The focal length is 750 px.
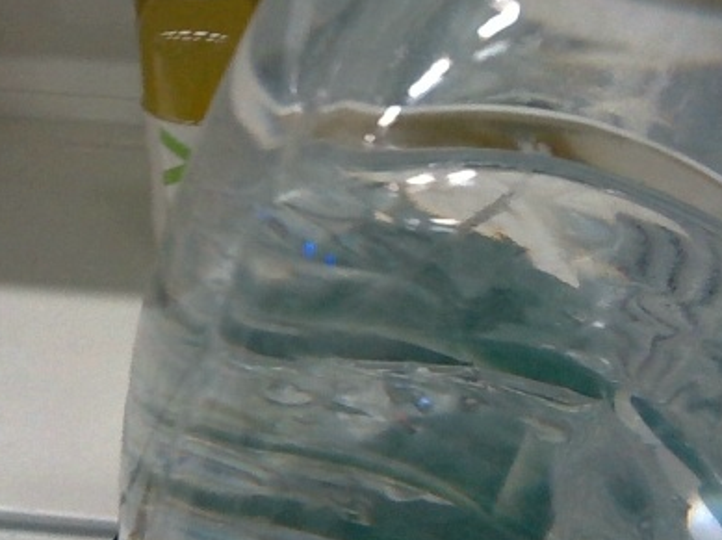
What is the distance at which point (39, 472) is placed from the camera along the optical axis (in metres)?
0.317

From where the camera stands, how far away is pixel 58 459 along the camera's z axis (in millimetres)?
323

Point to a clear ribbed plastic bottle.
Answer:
(503, 333)

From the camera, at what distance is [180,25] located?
348mm

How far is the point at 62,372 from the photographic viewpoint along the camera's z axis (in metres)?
0.365

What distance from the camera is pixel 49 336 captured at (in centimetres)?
38.3

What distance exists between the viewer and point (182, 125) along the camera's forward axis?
1.197ft
